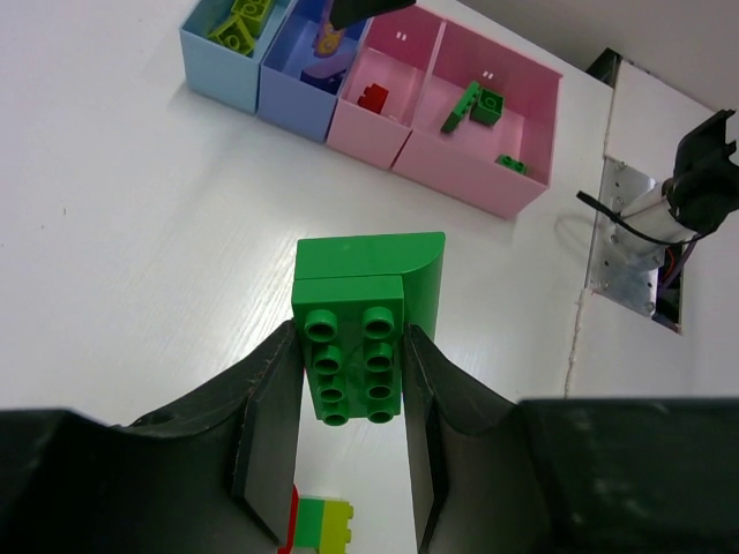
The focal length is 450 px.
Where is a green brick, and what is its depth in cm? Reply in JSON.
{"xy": [489, 106], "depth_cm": 53.0}
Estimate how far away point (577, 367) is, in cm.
46.2
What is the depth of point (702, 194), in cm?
41.8
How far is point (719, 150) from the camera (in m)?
0.40
